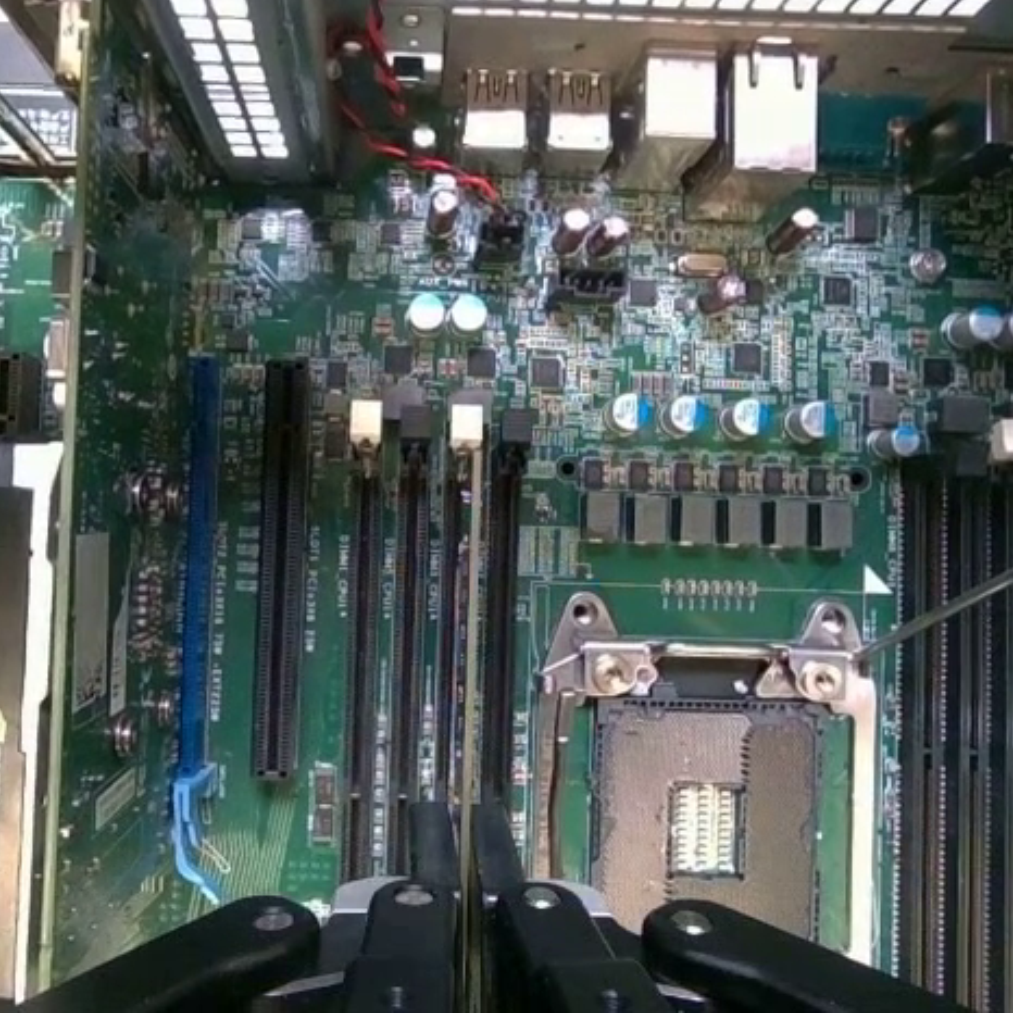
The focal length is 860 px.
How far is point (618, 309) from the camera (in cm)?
19.4
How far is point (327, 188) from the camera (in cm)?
19.6
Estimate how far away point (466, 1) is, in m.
0.158
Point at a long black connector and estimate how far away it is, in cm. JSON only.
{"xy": [288, 377], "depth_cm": 18.8}
